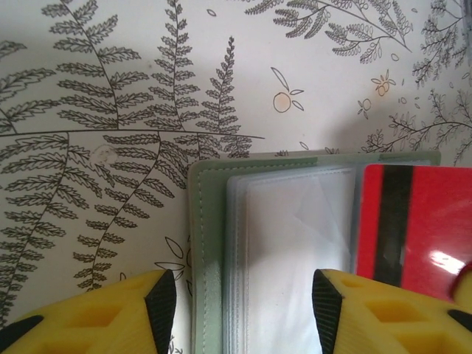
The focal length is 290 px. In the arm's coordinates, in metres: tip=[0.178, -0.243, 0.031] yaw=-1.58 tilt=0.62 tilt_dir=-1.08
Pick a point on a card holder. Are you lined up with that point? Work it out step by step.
Card holder: at (214, 244)
Where the gripper would land if lowered straight down: (221, 263)
Gap right in the image ≈ -0.002 m
Gap up in the image ≈ 0.008 m
Image right, in the arm's axes = (cos(yaw), sin(yaw)) = (cos(-1.58), sin(-1.58)) = (-0.009, -1.000)
Image up, in the arm's axes = (-sin(yaw), cos(yaw)) = (1.000, -0.009)
Move = gap right * image right + gap up * image up = -0.002 * (-0.009, -1.000) + 0.008 * (1.000, -0.009) = (0.008, 0.002) m
New position = tip + move = (0.178, -0.243) + (0.008, 0.002) = (0.186, -0.241) m
Length of the move = sqrt(0.008^2 + 0.002^2) = 0.008 m
Lined up (within 0.02 m)? 0.008 < 0.02, so yes
